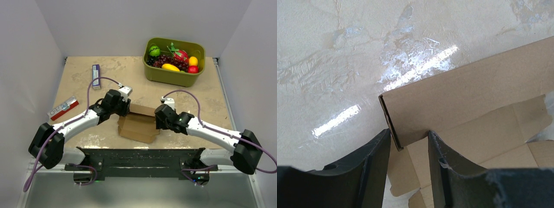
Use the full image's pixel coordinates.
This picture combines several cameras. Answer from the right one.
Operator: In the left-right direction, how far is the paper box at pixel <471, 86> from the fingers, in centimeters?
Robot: 5.5cm right
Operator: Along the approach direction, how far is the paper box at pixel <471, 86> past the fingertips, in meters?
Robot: Approximately 0.028m
